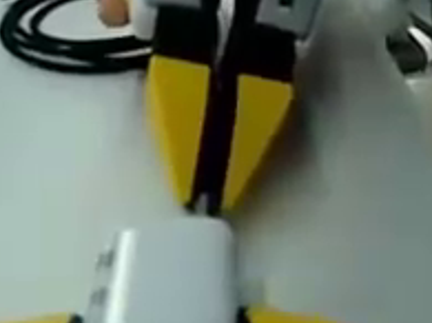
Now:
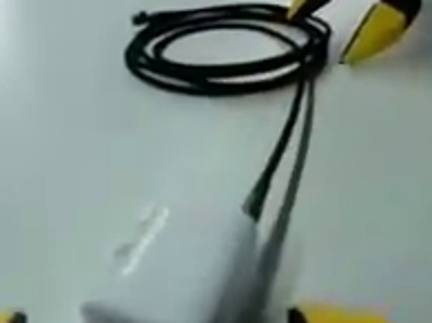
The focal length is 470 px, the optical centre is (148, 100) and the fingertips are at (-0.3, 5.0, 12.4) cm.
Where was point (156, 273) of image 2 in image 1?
[147, 321]
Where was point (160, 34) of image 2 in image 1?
[33, 6]
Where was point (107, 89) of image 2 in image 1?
out of view
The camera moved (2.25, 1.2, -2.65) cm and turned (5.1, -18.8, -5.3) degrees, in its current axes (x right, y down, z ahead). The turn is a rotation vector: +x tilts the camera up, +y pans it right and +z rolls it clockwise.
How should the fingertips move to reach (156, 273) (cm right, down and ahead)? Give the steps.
In image 1: (147, 321)
Lens distortion: significant, but it mostly cancels in the depth
Without the rotation = (147, 321) rotated by (-5.1, 18.8, 5.3) degrees = (285, 394)
Shift in x = 285 − 156 = 129 px
Pixels from centre = 285 − 148 = 137 px
Depth = (focal length × move right − pixels from centre × move ahead) ÷ shift = (470 × 2.25 − 137 × (-2.65)) ÷ 129 = (1057.5 − (-363.05)) ÷ 129 = 1420.55 ÷ 129 = 11.0 cm
Right of the camera ≈ 0.2 cm
Down from the camera ≈ 4.3 cm
From the fingertips = (right, down, depth) − fingertips = (0.2, 4.3, 11.0) − (-0.3, 5.0, 12.4) = (0.5, -0.7, -1.4) cm
Between the fingers? yes
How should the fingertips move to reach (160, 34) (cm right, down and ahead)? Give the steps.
In image 1: (33, 6)
Lens distortion: too large to triangulate
Depth ≈ 37.0 cm
Right of the camera = (x − centre x) × depth ÷ focal length = (160 − 148) × 37.0 ÷ 470 = 0.9 cm
Down from the camera = (y − centre y) × depth ÷ focal length = (34 − 100) × 37.0 ÷ 470 = -5.2 cm
From the fingertips = (right, down, depth) − fingertips = (0.9, -5.2, 37.0) − (-0.3, 5.0, 12.4) = (1.2, -10.2, 24.6) cm
Between the fingers? no
